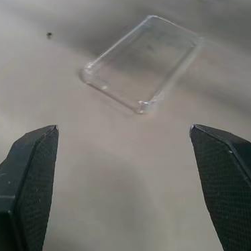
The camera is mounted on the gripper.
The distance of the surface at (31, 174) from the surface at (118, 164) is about 7.5 centimeters.
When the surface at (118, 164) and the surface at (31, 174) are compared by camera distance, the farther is the surface at (118, 164).
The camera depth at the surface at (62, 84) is 18.1 centimeters.
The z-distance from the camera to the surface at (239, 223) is 7.1 centimeters.
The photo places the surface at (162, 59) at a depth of 22.2 centimeters.
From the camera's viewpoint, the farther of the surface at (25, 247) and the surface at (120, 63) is the surface at (120, 63).
